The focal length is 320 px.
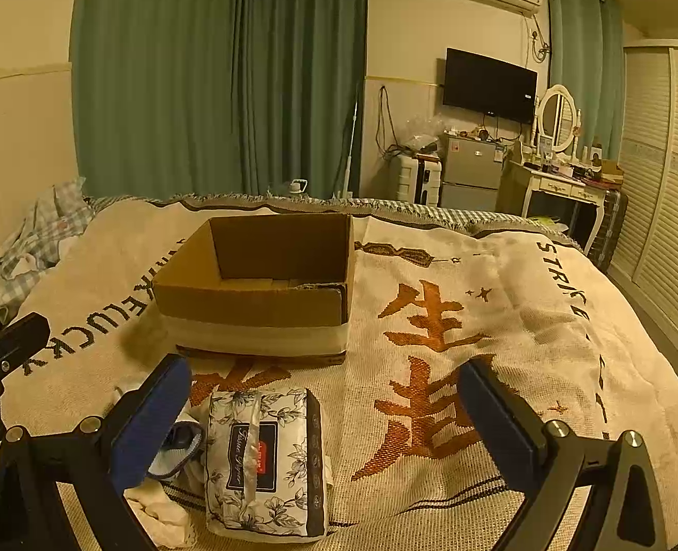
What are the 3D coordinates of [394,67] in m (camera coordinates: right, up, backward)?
(0.405, 1.444, -1.858)

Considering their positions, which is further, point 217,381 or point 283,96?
point 283,96

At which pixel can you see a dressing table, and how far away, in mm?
(564,182), 1680 mm

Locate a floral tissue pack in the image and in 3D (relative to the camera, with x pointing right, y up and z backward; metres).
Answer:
[263, 461], at (-0.048, -0.123, -0.180)

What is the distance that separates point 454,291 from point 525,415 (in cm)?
44.4

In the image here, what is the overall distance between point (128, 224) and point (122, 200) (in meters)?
0.194

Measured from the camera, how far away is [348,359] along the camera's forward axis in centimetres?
35.7

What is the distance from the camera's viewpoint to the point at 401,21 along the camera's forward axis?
5.501ft

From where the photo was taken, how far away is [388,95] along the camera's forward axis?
1.956m

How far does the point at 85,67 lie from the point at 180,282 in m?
1.017

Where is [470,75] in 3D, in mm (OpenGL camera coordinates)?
(925, 1369, -1748)

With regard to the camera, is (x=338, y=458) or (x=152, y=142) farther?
(x=152, y=142)

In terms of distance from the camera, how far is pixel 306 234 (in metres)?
0.464

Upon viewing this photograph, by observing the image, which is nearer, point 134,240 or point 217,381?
point 217,381

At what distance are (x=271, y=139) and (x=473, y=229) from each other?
76.51 inches

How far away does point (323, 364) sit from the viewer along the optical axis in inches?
13.77

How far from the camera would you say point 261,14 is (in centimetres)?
169.9

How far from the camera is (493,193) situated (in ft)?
6.042

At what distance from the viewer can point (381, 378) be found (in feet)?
1.064
